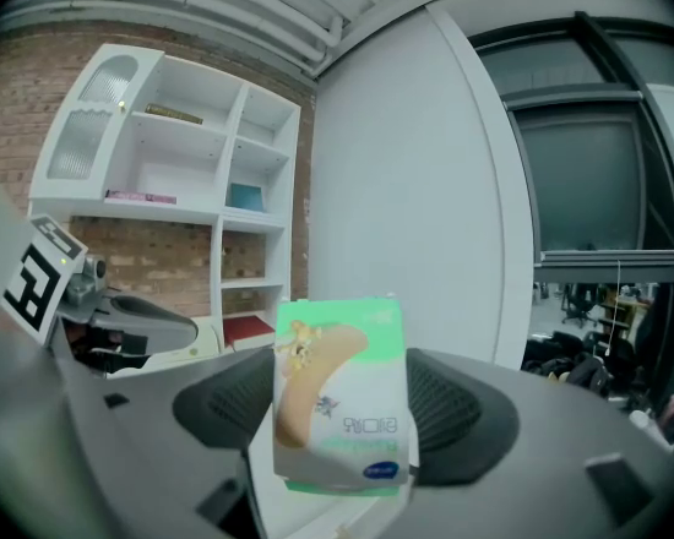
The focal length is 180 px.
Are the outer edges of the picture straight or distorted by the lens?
Distorted, with a fisheye look
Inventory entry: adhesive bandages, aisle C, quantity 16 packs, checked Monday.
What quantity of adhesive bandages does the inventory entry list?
16 packs
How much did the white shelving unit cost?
The photo can't show what the shelving unit cost, so I can't tell.
Could you tell me how far apart the spot at <343, 408> and the point at <390, 221> really are? I need it in meters. Reply in plain English.
The point at <390, 221> lies at a distance from the spot at <343, 408> of about 0.786 metres.
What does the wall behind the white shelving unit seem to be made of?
It seems to be made of brick.
